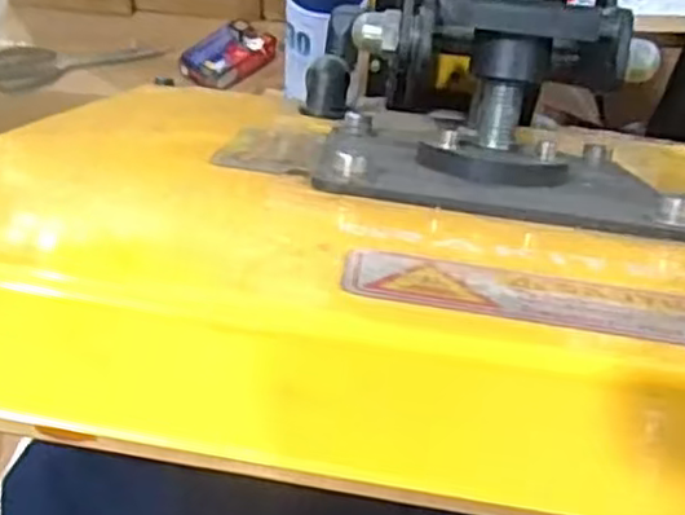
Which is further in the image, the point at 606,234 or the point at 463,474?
the point at 606,234

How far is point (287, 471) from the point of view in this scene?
0.631 ft

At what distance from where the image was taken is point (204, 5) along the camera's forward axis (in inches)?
39.36

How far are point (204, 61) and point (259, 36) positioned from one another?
0.074 m

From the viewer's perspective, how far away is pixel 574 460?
7.39 inches

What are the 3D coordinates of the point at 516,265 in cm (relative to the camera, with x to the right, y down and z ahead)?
(4.7, 0.2, 24.5)

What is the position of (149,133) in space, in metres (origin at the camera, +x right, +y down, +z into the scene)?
(-0.081, -0.052, 0.361)

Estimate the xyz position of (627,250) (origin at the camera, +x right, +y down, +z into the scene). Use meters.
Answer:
(0.086, -0.002, 0.278)

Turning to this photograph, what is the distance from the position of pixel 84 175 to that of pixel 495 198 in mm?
145

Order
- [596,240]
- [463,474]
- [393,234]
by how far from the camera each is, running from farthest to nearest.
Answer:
[596,240] > [393,234] > [463,474]

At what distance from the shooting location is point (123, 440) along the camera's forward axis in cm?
19.3

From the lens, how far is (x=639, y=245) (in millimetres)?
288

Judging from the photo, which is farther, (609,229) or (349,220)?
(609,229)

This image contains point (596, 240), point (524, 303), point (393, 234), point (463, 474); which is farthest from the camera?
point (596, 240)

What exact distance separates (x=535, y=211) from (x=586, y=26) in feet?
0.240

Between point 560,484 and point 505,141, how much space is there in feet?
0.633

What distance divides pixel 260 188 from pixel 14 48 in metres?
0.732

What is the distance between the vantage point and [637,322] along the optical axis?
209mm

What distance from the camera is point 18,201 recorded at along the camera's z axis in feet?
0.772

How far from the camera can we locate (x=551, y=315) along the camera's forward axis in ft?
0.673

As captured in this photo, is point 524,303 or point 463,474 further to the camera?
point 524,303

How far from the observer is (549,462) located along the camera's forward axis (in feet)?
0.619

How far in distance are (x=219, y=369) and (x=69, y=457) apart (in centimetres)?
26.7
